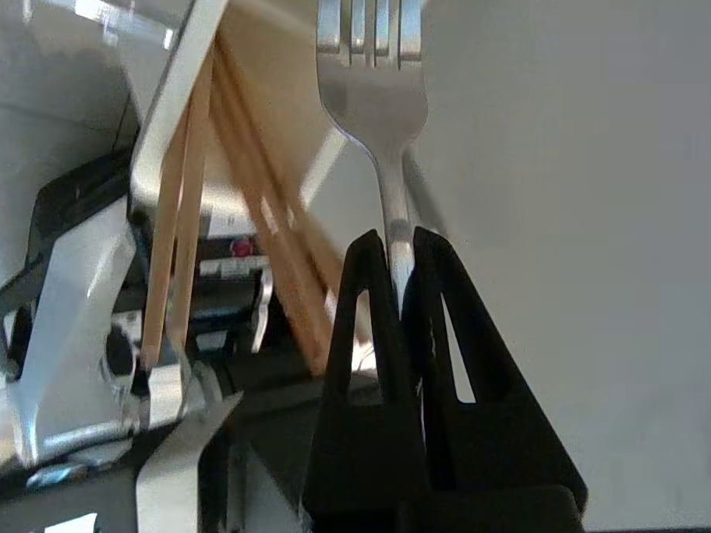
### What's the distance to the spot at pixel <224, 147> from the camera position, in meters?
About 0.221 m

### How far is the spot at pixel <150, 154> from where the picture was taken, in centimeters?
About 19.6 cm

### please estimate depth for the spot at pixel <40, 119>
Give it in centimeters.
About 70.7 cm

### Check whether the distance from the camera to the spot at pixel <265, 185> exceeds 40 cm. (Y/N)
N

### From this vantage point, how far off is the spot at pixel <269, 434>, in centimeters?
About 49.2 cm

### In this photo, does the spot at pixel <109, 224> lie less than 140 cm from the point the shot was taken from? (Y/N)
Y

